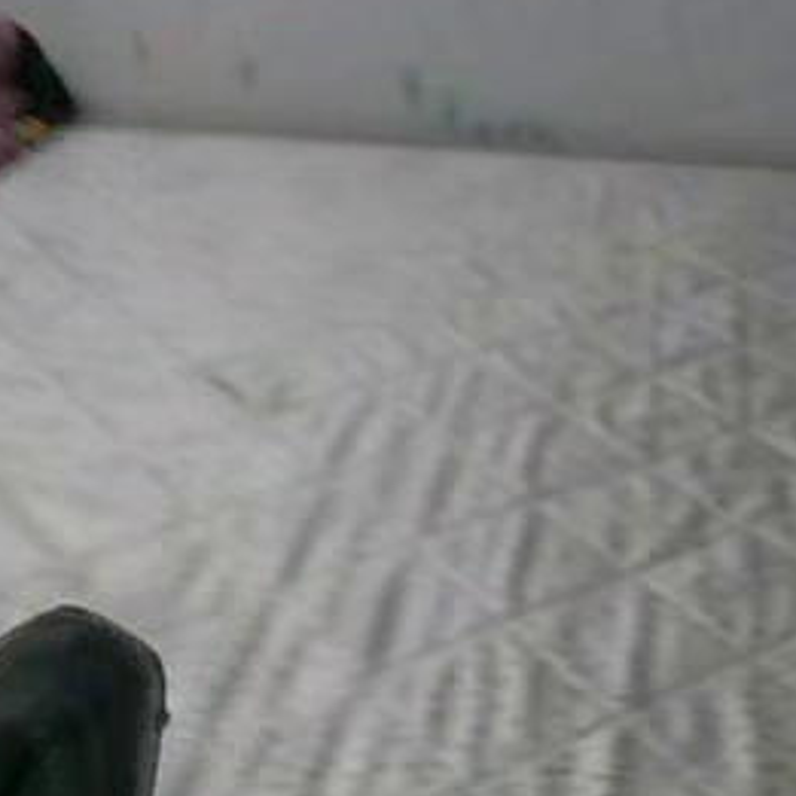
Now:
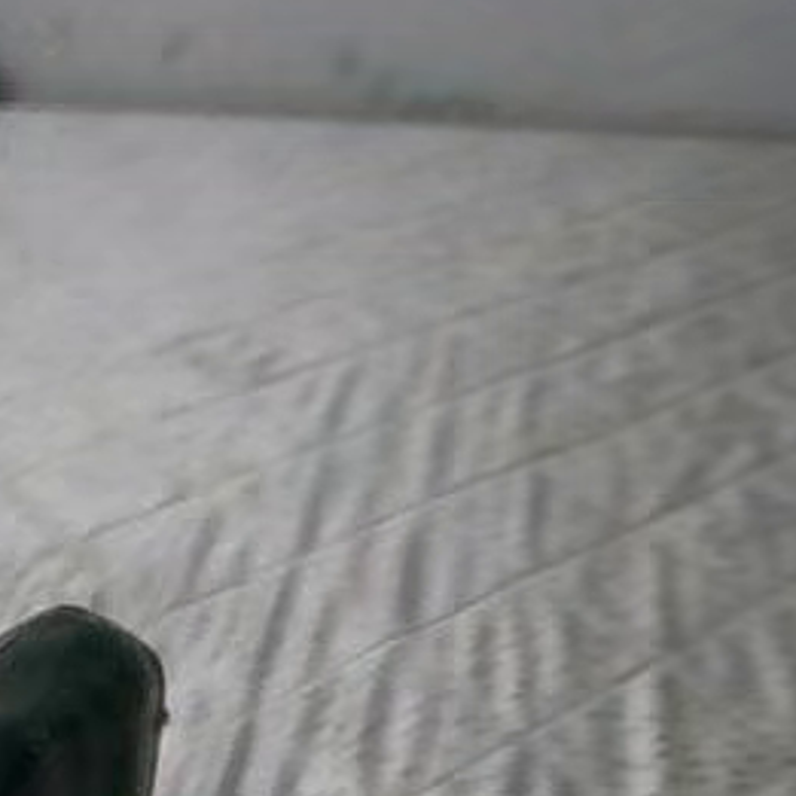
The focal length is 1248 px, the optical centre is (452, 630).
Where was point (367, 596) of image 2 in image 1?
[337, 634]
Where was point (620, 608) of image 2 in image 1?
[592, 659]
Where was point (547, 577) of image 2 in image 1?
[523, 623]
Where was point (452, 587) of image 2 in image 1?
[425, 628]
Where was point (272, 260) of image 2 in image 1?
[311, 287]
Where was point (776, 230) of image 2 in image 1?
out of view
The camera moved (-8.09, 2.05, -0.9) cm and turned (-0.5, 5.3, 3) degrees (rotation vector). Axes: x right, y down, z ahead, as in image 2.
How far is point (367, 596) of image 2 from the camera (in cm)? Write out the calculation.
In image 1: (337, 634)
Lens distortion: small
Without the rotation = (337, 634) rotated by (0.5, -5.3, -3) degrees = (219, 632)
Parallax in x = 219 - 367 = -148 px
Pixels from centre = 219 - 452 = -233 px
Depth = (focal length * move right - pixels from centre * move ahead) / parallax = (1248 * (-8.09) - (-233) * (-0.9)) / (-148) = (-10096.32 - 209.7) / (-148) = -10306.02 / (-148) = 69.6 cm
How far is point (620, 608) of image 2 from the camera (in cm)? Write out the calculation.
In image 1: (592, 659)
Lens distortion: small
Without the rotation = (592, 659) rotated by (0.5, -5.3, -3) degrees = (477, 644)
Parallax in x = 477 - 620 = -143 px
Pixels from centre = 477 - 452 = 25 px
Depth = (focal length * move right - pixels from centre * move ahead) / parallax = (1248 * (-8.09) - 25 * (-0.9)) / (-143) = (-10096.32 - (-22.5)) / (-143) = -10073.82 / (-143) = 70.4 cm
